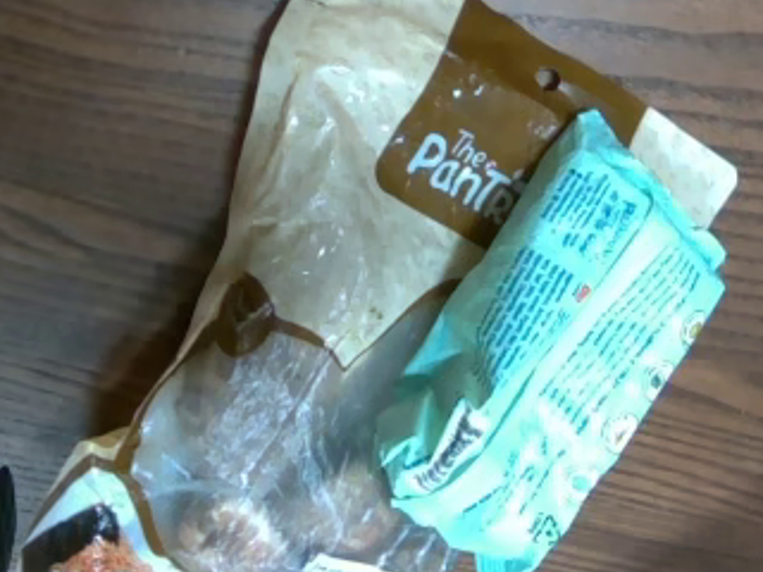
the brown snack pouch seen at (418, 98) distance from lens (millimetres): 214
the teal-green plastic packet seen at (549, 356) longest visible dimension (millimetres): 117
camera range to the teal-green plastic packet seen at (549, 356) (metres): 0.21
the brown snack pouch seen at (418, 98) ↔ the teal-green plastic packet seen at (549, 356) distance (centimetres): 8
